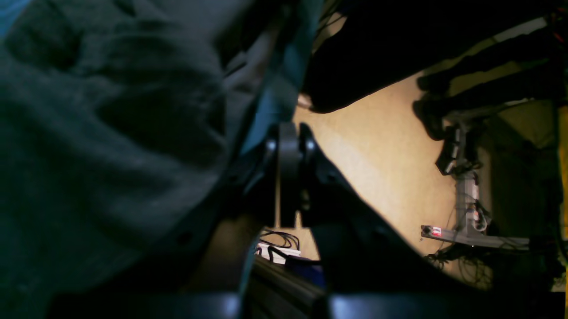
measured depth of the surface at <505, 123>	2.04m
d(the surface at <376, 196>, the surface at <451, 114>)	0.72m
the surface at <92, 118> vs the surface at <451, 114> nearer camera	the surface at <92, 118>
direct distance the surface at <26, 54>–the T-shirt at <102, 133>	0.05m
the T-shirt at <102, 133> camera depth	0.12m
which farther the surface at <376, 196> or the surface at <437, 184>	the surface at <437, 184>
